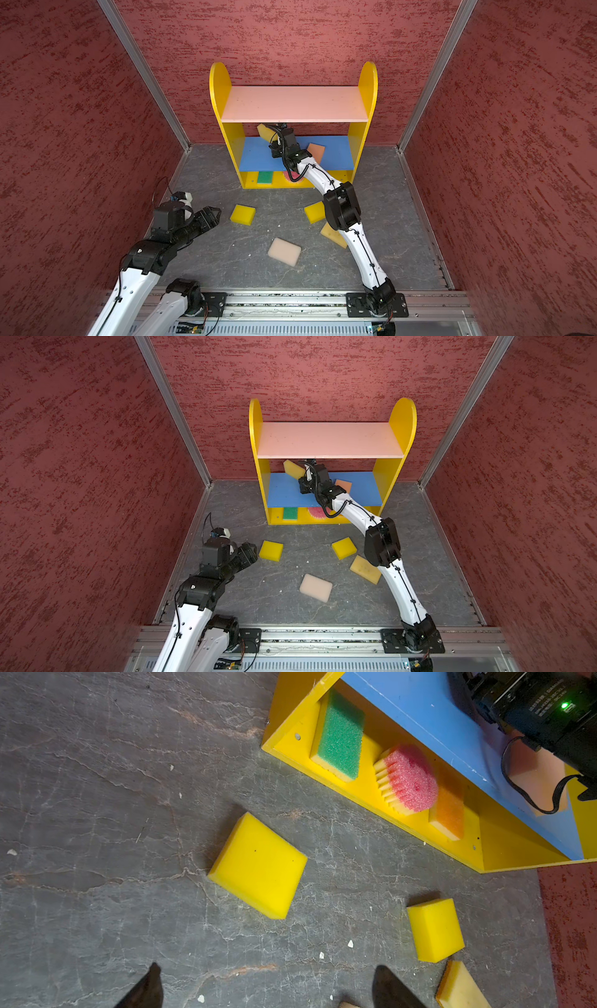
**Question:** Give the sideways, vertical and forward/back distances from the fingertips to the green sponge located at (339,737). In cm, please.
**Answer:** Looks like 10.4 centimeters right, 2.8 centimeters up and 32.5 centimeters forward.

